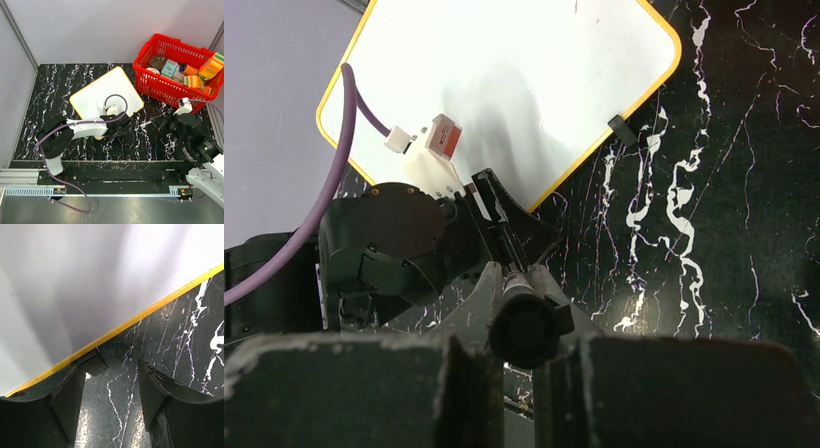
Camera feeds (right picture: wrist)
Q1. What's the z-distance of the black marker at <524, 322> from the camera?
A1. 7.4 cm

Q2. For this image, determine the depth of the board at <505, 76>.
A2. 36.7 cm

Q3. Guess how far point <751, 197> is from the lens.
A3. 29.7 cm

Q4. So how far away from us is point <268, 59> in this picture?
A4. 70.6 cm

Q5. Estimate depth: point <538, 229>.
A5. 36.5 cm

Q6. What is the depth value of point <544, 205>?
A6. 42.8 cm

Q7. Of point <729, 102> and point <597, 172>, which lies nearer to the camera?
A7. point <729, 102>

